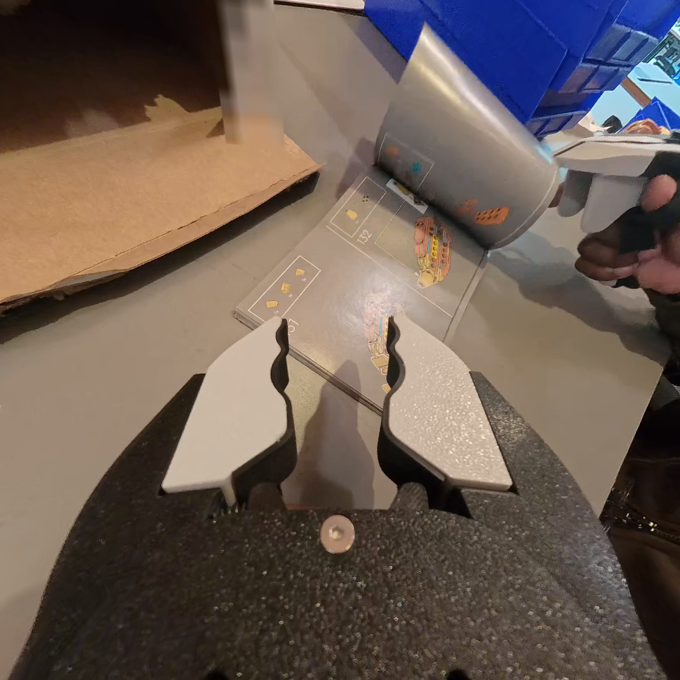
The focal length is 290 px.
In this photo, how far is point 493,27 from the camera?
292 millimetres

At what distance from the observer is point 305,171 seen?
20.8 cm

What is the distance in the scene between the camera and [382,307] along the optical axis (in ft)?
0.64

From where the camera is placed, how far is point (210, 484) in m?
0.06

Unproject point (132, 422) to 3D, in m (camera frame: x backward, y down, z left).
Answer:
(-0.125, 0.036, 0.091)

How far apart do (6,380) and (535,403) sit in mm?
301

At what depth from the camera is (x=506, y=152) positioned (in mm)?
202

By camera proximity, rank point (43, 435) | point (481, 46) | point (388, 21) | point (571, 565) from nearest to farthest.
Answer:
point (571, 565) → point (43, 435) → point (481, 46) → point (388, 21)

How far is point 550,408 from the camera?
0.715 ft

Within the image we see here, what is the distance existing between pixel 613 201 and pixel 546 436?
0.18 m

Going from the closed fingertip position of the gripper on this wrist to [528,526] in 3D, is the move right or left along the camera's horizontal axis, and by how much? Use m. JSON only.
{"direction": "right", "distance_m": 0.037}

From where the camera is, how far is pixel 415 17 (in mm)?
343

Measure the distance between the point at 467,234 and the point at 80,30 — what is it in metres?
0.32

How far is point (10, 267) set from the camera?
13.0cm

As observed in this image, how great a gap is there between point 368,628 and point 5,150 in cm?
25.3

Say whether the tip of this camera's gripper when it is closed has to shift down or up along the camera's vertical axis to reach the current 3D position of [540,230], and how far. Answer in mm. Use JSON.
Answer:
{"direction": "up", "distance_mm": 114}

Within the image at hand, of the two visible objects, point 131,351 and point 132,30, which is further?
point 132,30

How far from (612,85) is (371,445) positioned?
1.775 feet

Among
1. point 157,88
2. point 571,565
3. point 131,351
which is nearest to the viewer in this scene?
point 571,565

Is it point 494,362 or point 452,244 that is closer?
point 494,362

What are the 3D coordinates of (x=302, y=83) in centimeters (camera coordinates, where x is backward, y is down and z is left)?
(-27.3, -24.6, 3.6)

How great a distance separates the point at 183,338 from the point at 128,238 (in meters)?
0.07

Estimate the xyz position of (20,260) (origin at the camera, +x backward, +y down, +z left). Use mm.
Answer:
(-133, -37, 149)

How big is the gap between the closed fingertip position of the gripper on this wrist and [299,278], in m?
0.06

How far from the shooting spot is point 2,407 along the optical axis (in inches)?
4.43

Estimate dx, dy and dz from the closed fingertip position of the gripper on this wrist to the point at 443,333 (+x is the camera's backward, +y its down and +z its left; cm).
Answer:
(-6.3, 0.5, -7.6)
